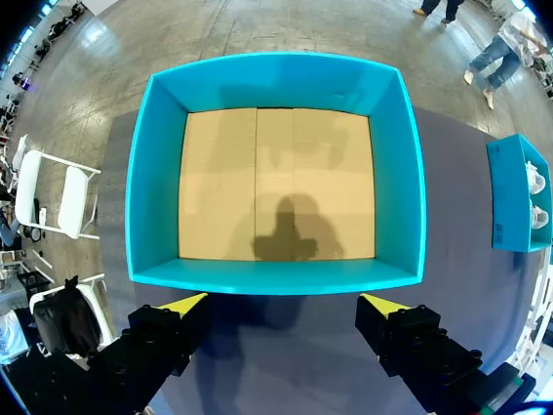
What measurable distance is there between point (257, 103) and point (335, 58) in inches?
6.57

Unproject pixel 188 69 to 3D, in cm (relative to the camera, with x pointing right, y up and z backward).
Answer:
(-13.0, 20.4, -23.4)

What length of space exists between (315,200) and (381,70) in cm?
23.7

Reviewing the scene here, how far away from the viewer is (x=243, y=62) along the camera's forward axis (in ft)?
0.772

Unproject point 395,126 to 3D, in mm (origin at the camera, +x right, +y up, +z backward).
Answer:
(172, 121, -249)

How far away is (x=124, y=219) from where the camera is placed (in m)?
0.358

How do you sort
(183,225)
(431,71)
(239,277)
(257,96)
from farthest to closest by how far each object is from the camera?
1. (431,71)
2. (183,225)
3. (257,96)
4. (239,277)

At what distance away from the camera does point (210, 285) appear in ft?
0.673

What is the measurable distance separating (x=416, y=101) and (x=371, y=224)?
4.668ft

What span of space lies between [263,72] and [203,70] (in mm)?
90

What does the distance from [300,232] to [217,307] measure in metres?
0.205

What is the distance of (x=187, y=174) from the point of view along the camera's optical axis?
0.351 metres

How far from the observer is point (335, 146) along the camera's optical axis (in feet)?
1.133

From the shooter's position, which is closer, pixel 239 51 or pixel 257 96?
pixel 257 96

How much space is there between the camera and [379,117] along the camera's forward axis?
29.7 centimetres

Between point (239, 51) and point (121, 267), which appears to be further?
point (239, 51)

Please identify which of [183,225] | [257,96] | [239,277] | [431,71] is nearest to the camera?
[239,277]

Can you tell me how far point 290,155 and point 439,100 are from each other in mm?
1707

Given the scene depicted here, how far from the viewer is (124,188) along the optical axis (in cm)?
36.1

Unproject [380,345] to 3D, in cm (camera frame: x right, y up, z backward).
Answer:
(4.6, -6.1, -6.8)

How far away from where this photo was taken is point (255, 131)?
0.352m

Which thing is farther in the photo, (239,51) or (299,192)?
(239,51)

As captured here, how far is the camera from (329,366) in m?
0.322
